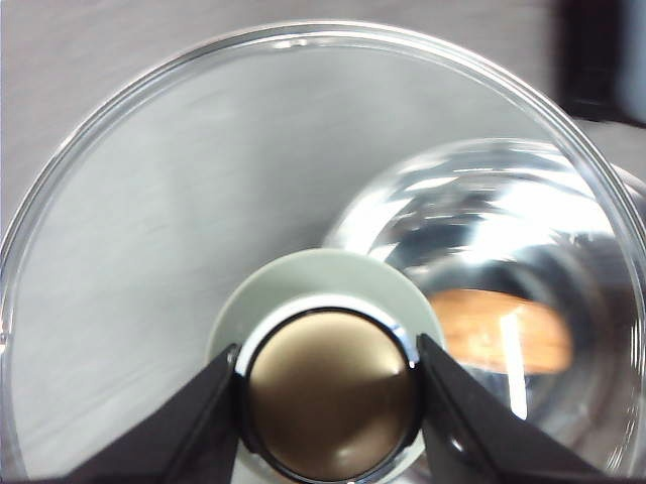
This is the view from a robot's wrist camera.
Operator: How far away does the potato at (500,327) sit from the point where this was shot?
Robot: 295 mm.
Operator: Find the distance between the potato at (500,327) and the spot at pixel (493,341).
Robot: 10 mm.
Operator: Given the spot at pixel (188,56) and the spot at pixel (189,393), return the one closer to the camera.
Robot: The spot at pixel (189,393).
Operator: Can you tell me which is farther away, the spot at pixel (458,416) or the spot at pixel (493,341)?
Robot: The spot at pixel (493,341).
Operator: Estimate depth: the spot at pixel (415,124).
Robot: 443 mm.
Operator: How far away from the viewer does the spot at pixel (299,345) sit?
Robot: 103 mm.
